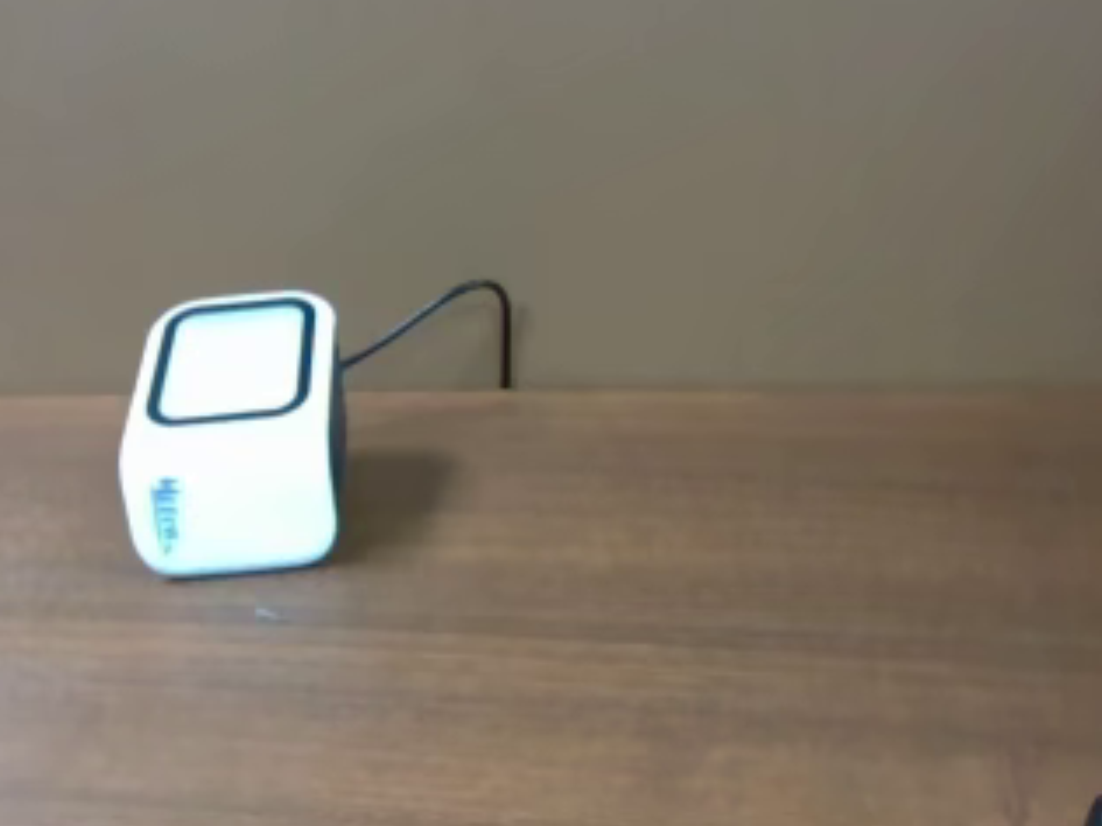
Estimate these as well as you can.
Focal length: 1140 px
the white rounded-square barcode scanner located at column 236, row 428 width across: 93 mm.
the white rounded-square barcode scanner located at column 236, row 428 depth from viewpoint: 483 mm.
